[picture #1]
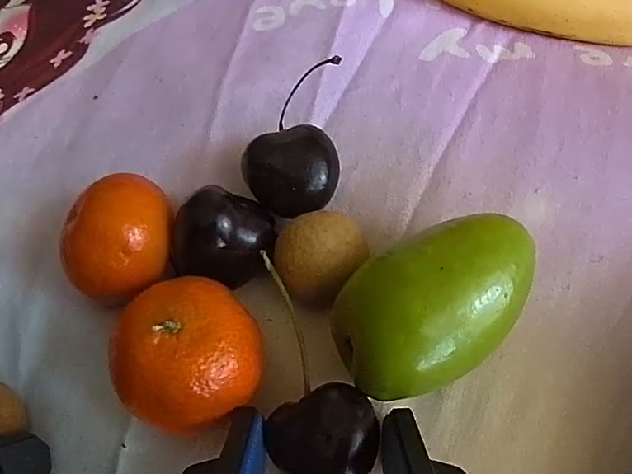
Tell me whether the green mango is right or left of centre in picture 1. right
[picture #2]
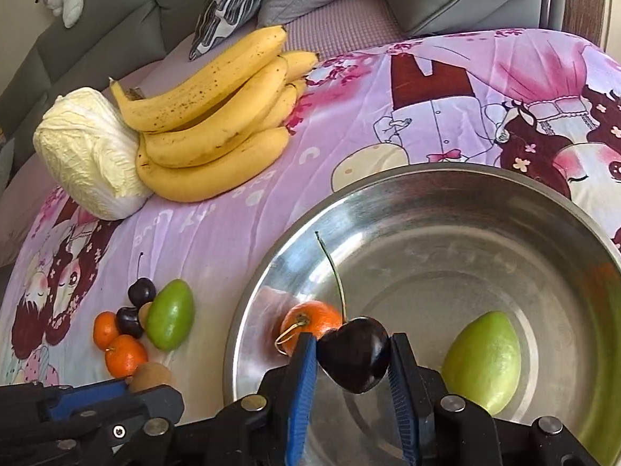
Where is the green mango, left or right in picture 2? right
